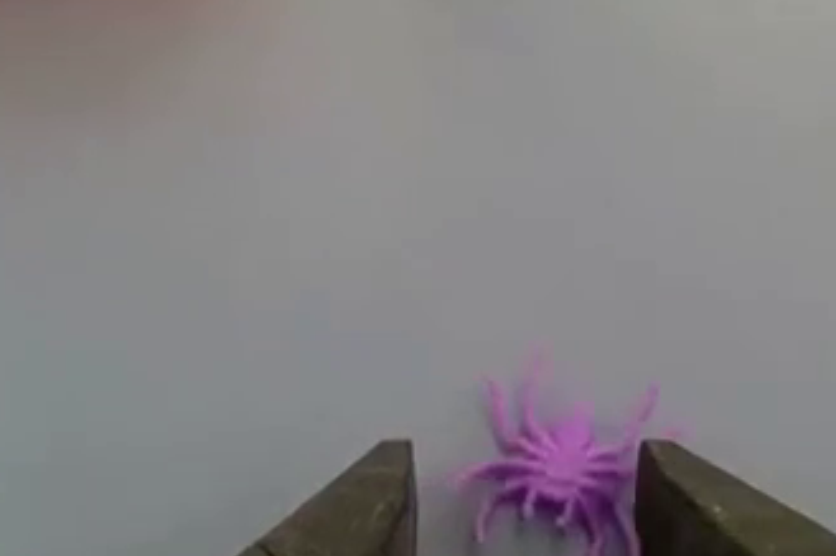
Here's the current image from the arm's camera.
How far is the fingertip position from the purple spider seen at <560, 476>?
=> approximately 0.7 cm
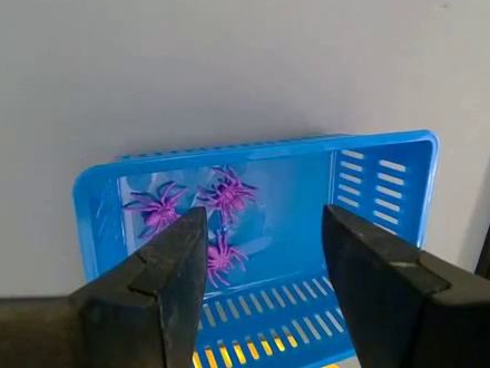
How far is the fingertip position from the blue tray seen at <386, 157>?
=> approximately 10.2 cm
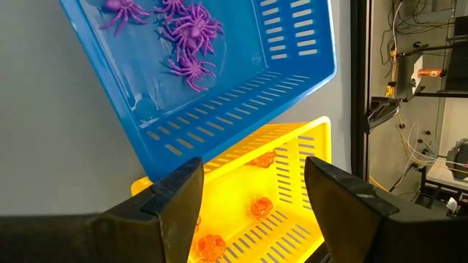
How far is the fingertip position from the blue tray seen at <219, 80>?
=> approximately 8.9 cm
